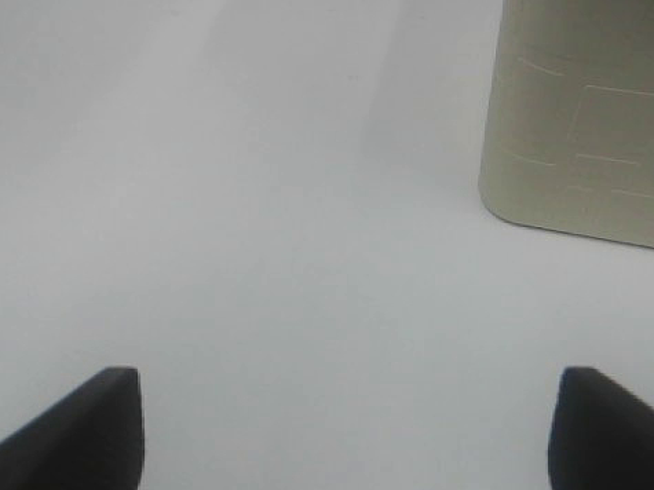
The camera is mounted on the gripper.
the beige bin seen at column 636, row 113 vertical misalignment, end effector frame: Up: 0.2 cm
the beige bin seen at column 636, row 113 side-to-side offset: Right: 16.2 cm
fingertips to the beige bin seen at column 636, row 113 along approach axis: 27.0 cm
